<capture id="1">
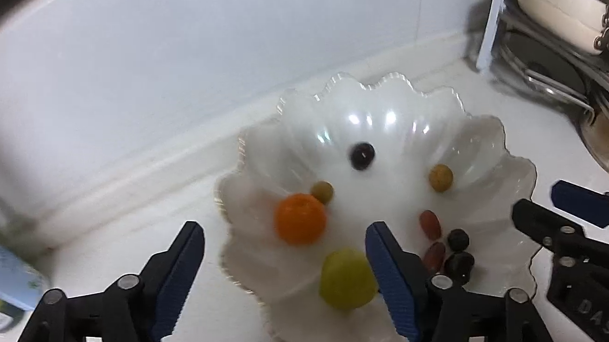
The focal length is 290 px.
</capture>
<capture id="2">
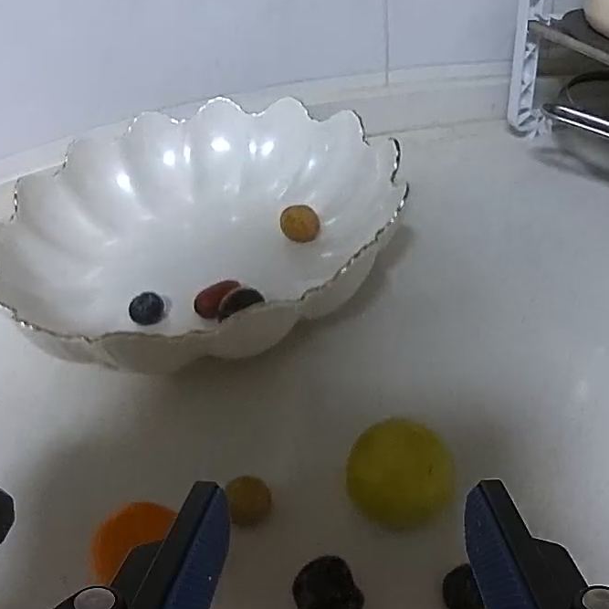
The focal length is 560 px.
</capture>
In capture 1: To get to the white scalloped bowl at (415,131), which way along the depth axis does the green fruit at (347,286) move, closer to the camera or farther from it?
farther
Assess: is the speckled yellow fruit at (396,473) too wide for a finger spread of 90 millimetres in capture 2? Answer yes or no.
no
